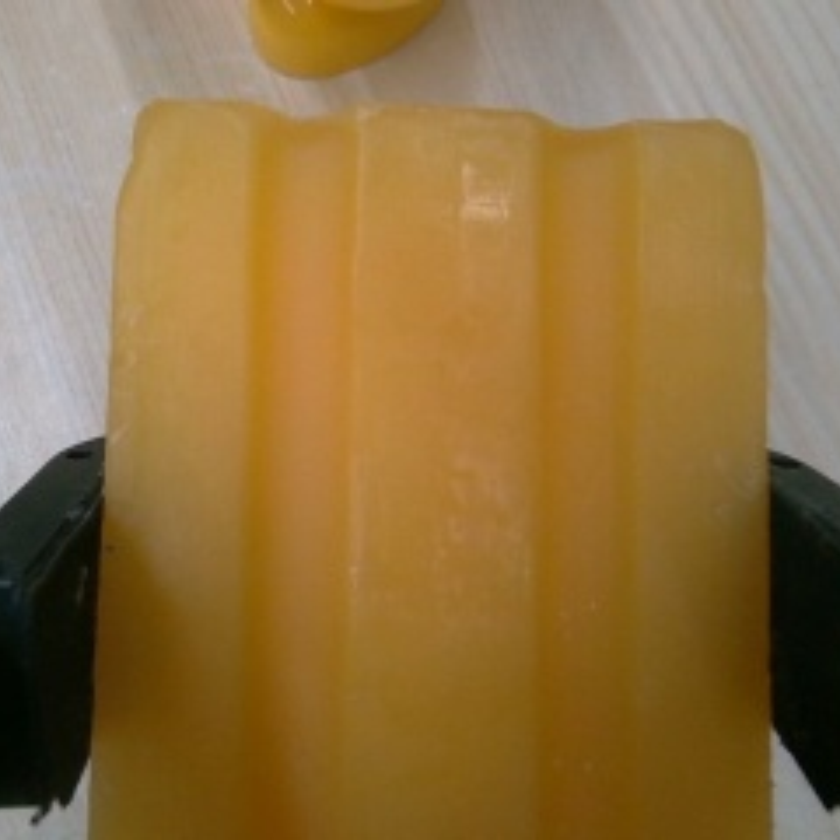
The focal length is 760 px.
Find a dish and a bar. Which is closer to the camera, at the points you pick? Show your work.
Dish: pixel (337, 36), depth ≈ 16.1 cm
Bar: pixel (442, 474), depth ≈ 7.3 cm
Comparison: 7.3 < 16.1
Closer: bar
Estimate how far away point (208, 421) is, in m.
0.07
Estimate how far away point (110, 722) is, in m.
0.07
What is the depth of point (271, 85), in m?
0.18
